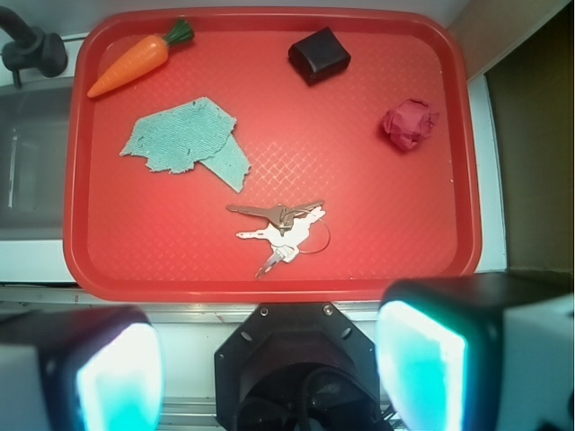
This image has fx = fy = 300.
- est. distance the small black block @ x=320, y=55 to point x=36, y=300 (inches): 14.8
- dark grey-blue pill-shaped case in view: No.
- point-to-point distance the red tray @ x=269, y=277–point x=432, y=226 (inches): 6.8
